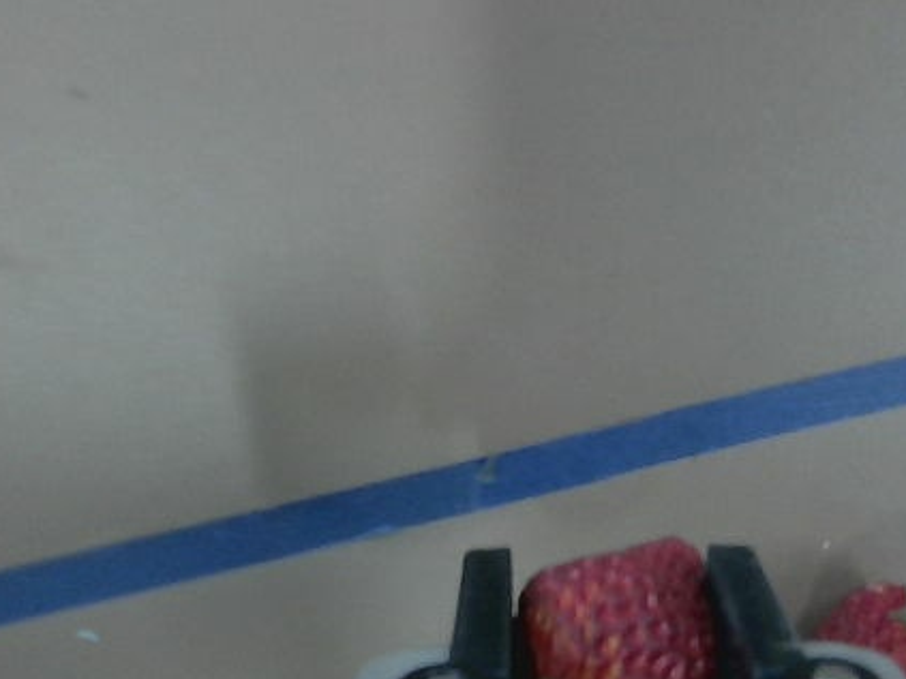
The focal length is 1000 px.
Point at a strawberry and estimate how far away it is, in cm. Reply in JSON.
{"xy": [615, 628], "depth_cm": 13.8}
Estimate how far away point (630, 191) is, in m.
0.204
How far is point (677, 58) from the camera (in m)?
0.199
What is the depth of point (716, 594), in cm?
14.5
